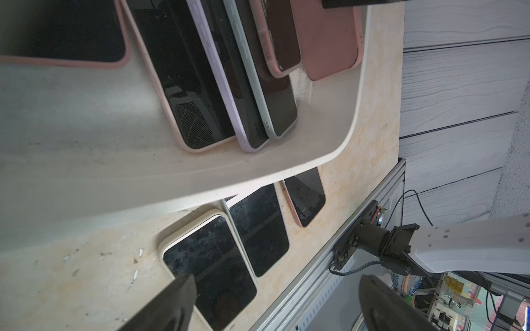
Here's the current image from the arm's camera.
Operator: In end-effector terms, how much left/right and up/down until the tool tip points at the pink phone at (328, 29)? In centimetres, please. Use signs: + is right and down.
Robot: 6.0, -12.7
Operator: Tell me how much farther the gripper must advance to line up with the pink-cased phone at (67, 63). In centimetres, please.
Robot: 7.1
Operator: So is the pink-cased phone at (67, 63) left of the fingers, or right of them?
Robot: left
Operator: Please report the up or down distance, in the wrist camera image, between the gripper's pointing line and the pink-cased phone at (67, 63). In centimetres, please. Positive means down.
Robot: -9.4
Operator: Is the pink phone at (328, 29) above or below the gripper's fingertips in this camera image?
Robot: above
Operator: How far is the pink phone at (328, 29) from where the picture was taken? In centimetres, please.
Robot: 19.2
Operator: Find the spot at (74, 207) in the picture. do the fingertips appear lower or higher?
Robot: lower
